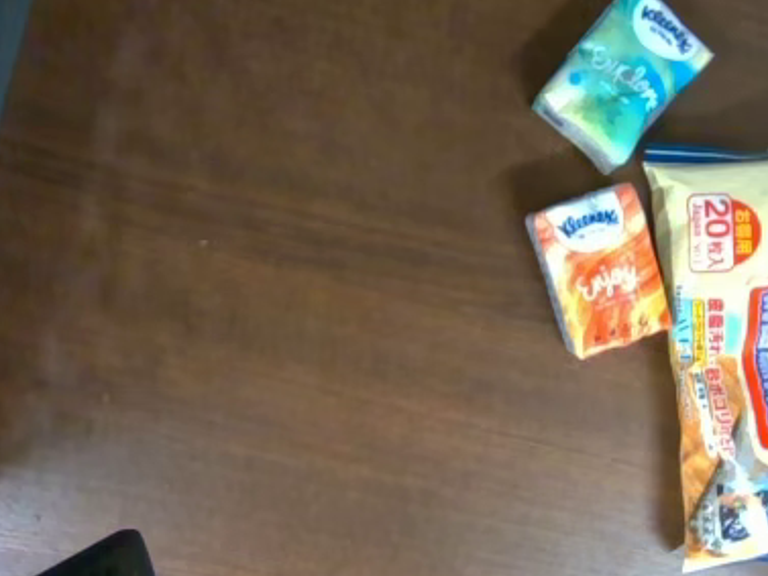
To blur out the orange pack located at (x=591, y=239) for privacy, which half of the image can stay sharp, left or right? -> left
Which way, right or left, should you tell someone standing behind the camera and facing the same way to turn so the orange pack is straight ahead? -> right
